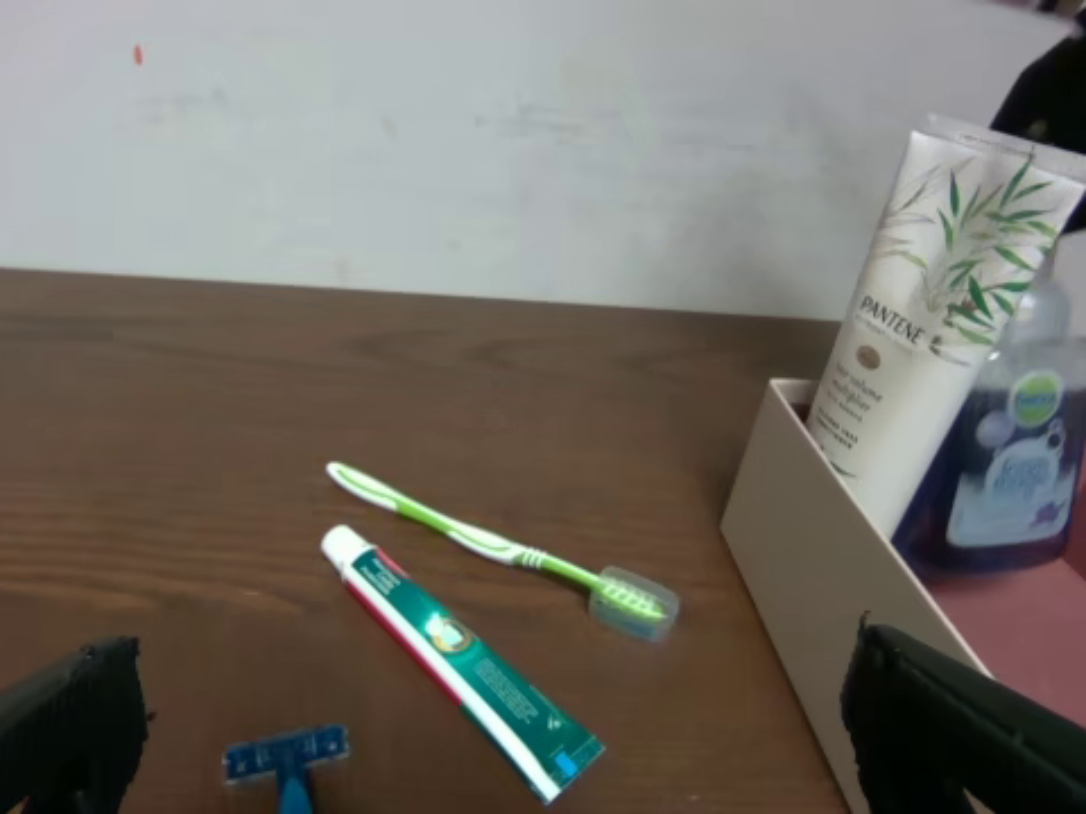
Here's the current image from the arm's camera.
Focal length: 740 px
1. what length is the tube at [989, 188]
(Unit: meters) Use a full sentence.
The overall length of the tube at [989, 188] works out to 0.13 m.
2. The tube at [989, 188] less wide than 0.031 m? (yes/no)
No.
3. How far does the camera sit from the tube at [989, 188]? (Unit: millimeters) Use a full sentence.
The camera sees the tube at [989, 188] at a depth of 243 mm.
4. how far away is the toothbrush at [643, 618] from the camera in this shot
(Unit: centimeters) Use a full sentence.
In this image, the depth of the toothbrush at [643, 618] is roughly 31 cm.
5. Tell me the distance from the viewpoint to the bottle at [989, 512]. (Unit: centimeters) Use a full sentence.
The bottle at [989, 512] lies at roughly 31 cm from the camera.
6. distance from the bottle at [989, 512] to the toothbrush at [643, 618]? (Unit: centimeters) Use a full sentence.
A string stretched from the bottle at [989, 512] to the toothbrush at [643, 618] would measure 15 cm.
